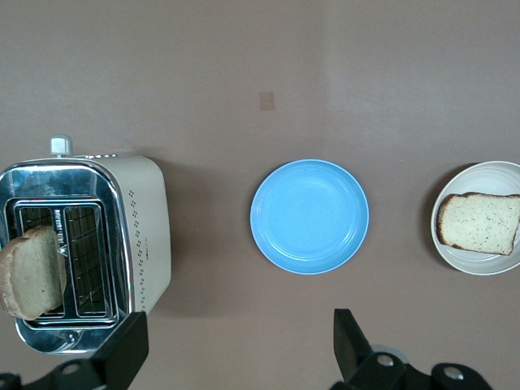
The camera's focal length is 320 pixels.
<question>nearer the camera? the beige plate at pixel (480,265) or the toaster at pixel (123,236)</question>
<answer>the toaster</answer>
<question>The blue plate at pixel (309,217): how wide?</question>
<answer>around 20.0 cm</answer>
<question>the depth at the blue plate at pixel (309,217)?</question>
<answer>around 54.2 cm</answer>
